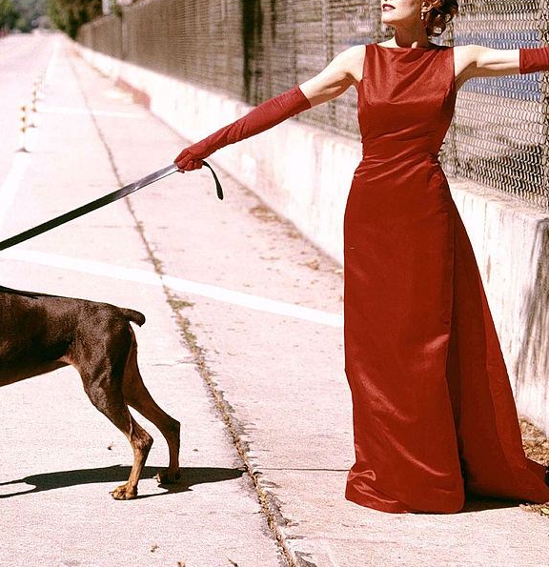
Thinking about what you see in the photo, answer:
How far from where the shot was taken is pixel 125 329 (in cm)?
547

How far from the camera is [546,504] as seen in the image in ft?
18.2

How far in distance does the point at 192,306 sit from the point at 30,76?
170 ft

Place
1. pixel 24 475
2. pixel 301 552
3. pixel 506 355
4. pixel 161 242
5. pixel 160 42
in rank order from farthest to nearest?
pixel 160 42
pixel 161 242
pixel 506 355
pixel 24 475
pixel 301 552

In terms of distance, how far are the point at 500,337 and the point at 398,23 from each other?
2.33m

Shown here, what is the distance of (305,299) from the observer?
1001 cm

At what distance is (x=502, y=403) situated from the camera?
212 inches

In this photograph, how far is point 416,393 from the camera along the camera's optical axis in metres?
5.29

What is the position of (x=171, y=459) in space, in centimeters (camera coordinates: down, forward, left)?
(68, 570, 40)

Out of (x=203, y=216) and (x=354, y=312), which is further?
(x=203, y=216)

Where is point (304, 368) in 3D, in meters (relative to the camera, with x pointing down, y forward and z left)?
(0.46, 8.02, -0.16)

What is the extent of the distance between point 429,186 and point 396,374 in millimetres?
691

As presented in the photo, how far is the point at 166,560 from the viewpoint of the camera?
4.83 metres

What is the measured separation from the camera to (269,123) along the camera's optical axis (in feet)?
17.5

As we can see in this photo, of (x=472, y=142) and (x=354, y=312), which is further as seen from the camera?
(x=472, y=142)

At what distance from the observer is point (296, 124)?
45.5ft

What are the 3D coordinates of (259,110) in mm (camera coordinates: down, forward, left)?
(-631, 5302, 54)

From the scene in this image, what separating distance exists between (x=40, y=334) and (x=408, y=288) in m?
1.38

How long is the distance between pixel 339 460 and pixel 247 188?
1074 centimetres

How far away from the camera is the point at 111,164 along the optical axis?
19279mm

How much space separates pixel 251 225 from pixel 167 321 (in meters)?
4.73

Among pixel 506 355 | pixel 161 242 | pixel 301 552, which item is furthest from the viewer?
pixel 161 242
